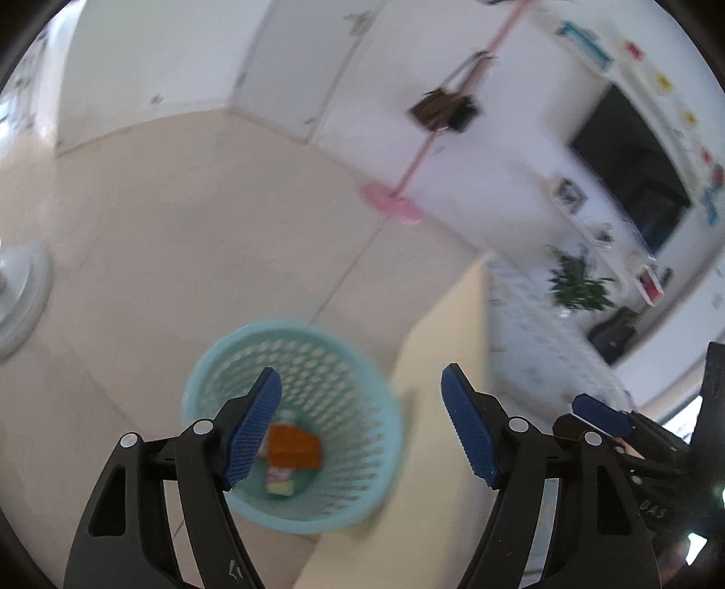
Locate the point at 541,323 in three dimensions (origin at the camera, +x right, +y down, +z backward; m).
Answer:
(0.326, 0.044, -0.438)

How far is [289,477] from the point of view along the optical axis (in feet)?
1.266

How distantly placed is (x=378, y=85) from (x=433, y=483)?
1761 mm

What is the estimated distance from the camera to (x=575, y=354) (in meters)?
0.453

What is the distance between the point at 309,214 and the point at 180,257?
0.539 meters

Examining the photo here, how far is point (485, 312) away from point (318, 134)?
1677mm

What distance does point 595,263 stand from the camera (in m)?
1.369

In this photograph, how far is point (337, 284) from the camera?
33.66 inches

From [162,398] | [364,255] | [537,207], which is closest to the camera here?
[162,398]

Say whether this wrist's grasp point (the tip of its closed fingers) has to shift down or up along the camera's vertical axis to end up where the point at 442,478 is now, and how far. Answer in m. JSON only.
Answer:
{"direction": "down", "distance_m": 0.127}

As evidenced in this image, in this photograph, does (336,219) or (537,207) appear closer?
(336,219)

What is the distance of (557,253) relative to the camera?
146.0 centimetres

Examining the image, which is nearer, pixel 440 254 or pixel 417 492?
pixel 417 492

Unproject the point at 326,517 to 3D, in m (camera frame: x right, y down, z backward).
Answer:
(-0.040, 0.231, -0.228)

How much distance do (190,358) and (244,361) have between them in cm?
24.5

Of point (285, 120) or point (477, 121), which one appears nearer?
point (477, 121)

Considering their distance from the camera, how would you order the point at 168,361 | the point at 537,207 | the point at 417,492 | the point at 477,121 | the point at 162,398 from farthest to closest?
the point at 537,207
the point at 477,121
the point at 168,361
the point at 162,398
the point at 417,492

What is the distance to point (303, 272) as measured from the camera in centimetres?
82.2

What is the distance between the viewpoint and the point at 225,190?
35.99 inches

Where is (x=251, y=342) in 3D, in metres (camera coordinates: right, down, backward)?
(-0.149, 0.056, -0.346)

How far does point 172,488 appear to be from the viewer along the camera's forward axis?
0.313 meters

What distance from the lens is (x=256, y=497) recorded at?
13.48 inches

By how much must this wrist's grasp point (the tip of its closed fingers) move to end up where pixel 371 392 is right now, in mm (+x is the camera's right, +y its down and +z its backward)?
(10, 94, -243)

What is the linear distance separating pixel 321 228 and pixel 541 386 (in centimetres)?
89.6

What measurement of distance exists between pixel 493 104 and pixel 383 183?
0.834m

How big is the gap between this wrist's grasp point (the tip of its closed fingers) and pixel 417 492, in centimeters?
19.2

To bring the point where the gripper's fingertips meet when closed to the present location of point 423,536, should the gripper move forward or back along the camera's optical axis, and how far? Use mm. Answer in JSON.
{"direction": "forward", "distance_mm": 35}
